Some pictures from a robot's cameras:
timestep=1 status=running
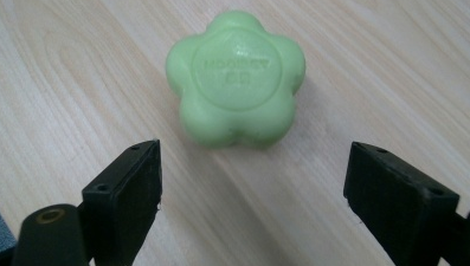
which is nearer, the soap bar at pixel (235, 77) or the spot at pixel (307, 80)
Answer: The soap bar at pixel (235, 77).
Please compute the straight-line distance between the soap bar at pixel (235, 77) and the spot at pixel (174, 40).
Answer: 0.064 m.
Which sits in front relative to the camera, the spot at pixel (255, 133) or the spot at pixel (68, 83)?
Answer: The spot at pixel (255, 133).
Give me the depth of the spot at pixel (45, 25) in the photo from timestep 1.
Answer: 0.149 m.
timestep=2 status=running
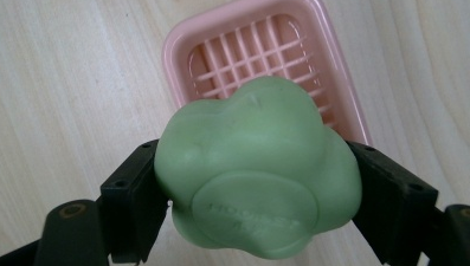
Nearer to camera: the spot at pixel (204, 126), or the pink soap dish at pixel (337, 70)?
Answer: The spot at pixel (204, 126).
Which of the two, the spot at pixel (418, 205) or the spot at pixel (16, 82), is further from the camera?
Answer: The spot at pixel (16, 82).
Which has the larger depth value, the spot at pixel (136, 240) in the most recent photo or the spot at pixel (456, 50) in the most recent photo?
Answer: The spot at pixel (456, 50) in the most recent photo.
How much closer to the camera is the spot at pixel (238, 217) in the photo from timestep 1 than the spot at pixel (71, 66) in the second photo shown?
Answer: 0.030 m.
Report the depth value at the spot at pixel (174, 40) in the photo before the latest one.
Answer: 0.151 m.
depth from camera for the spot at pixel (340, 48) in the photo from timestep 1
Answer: 0.154 m.
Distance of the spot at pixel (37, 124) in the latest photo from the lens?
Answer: 0.165 m.
